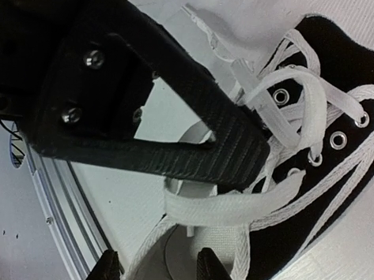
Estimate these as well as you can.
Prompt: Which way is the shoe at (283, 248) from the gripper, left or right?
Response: Pretty sure it's right.

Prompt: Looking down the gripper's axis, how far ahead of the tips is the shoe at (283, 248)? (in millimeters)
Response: 12 millimeters in the pointing direction.

